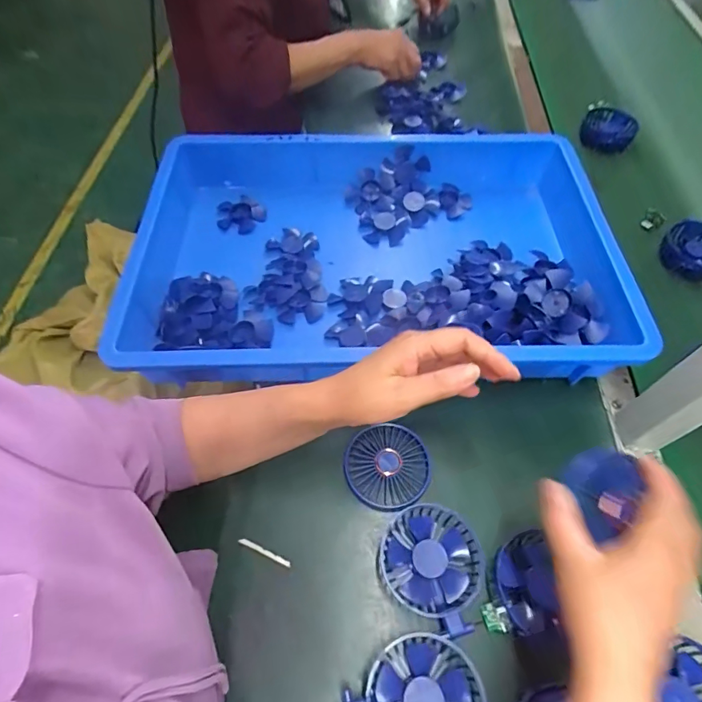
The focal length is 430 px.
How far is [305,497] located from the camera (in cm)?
43.6

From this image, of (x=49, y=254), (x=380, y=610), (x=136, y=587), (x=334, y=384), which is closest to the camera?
(x=136, y=587)

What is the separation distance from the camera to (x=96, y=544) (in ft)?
0.78

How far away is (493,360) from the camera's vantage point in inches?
12.72

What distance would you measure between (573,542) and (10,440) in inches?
13.17

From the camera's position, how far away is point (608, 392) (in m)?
0.48

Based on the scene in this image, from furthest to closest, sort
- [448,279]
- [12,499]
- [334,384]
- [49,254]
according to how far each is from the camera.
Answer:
[49,254]
[448,279]
[334,384]
[12,499]

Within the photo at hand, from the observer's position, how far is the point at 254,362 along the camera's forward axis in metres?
0.43

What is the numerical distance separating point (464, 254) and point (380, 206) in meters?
0.14

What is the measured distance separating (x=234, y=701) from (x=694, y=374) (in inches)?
18.01

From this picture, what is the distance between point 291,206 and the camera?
622 millimetres

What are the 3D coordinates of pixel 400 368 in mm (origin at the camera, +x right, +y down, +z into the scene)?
(37, 13, 324)

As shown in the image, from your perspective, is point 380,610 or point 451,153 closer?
point 380,610

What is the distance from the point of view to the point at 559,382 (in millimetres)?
490

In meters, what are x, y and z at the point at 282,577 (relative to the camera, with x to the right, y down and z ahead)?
(-0.063, 0.206, 0.394)

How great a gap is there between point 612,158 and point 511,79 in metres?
0.25

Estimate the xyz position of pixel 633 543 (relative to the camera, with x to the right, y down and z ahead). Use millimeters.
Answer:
(181, 124, 278)

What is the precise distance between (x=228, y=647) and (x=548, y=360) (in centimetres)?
38.9

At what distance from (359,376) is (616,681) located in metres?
0.23

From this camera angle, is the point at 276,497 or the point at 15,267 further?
the point at 15,267

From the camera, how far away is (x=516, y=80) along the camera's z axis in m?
0.85

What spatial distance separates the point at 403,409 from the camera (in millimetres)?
318

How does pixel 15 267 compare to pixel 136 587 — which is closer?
pixel 136 587
